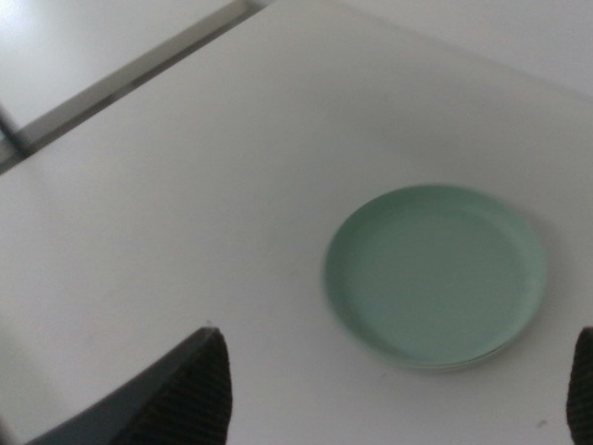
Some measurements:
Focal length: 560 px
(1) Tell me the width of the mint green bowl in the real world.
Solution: Close to 7.2 inches.
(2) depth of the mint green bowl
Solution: Its depth is about 19.2 inches.
